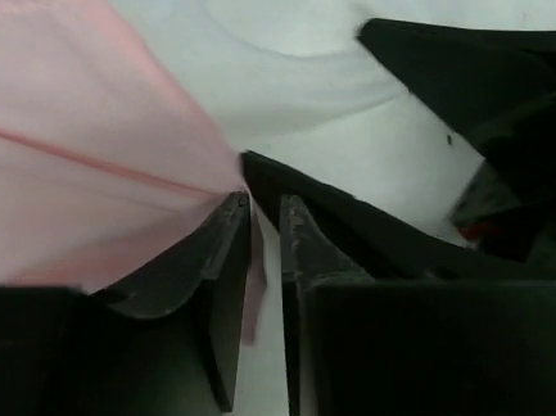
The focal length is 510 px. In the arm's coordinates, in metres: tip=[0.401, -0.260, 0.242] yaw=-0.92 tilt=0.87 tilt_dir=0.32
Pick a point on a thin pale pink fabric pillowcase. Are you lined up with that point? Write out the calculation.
Thin pale pink fabric pillowcase: at (49, 157)
Going straight down, the gripper lands at: (254, 199)
Error right in the image ≈ -0.062 m
Error up in the image ≈ 0.012 m
Image right, in the arm's axes = (cos(yaw), sin(yaw)) = (cos(-0.92), sin(-0.92)) = (0.606, -0.796)
Image up, in the arm's axes = (-sin(yaw), cos(yaw)) = (0.796, 0.606)
Move = error right · image right + error up · image up = -0.062 · (0.606, -0.796) + 0.012 · (0.796, 0.606) = (-0.028, 0.057) m
Goal = tip + move = (0.401, -0.260) + (-0.028, 0.057) = (0.373, -0.203) m
Distance to move = √((-0.028)² + 0.057²) = 0.064 m
Lined up (within 0.02 m)? 0.064 ≥ 0.02, so no
